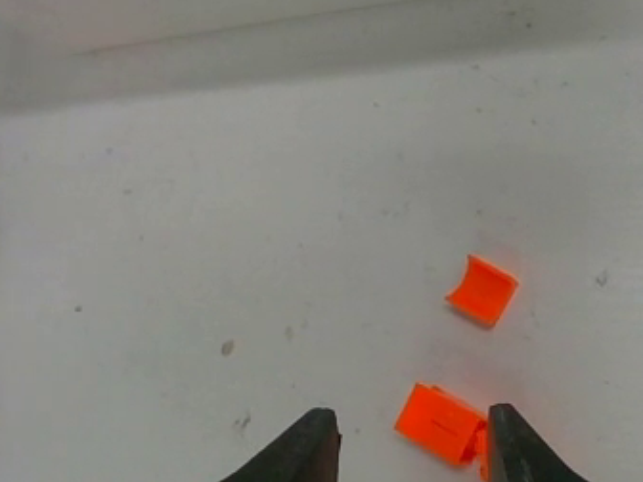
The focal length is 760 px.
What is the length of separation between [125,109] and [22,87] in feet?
0.193

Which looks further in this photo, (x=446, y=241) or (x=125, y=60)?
(x=125, y=60)

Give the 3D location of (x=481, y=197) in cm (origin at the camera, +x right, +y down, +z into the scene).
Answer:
(5.1, -1.4, 23.8)

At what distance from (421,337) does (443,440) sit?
3.8 cm

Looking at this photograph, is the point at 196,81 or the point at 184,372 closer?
the point at 184,372

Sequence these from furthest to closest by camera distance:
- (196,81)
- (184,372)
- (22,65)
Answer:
1. (22,65)
2. (196,81)
3. (184,372)

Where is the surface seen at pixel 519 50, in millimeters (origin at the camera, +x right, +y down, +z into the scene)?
(64, -61, 244)

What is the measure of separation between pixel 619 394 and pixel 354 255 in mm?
97

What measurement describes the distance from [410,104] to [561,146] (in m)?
0.055

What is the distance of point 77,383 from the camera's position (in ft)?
0.974

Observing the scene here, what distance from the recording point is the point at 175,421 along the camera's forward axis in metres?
0.272

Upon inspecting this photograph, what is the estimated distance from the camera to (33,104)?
342mm

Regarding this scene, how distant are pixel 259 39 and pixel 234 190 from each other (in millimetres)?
58

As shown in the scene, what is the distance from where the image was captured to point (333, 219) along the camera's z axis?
26.1 cm

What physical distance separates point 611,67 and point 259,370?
0.150m

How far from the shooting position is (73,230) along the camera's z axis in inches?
12.41

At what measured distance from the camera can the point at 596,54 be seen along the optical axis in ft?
0.759

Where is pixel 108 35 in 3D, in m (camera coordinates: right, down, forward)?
(-0.079, -0.077, 0.312)

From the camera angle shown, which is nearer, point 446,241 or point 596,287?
point 596,287

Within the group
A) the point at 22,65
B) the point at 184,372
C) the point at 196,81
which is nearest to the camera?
the point at 184,372

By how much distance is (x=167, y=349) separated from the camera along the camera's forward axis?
0.281m

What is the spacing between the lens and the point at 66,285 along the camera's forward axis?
311mm

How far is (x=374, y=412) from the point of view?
237mm
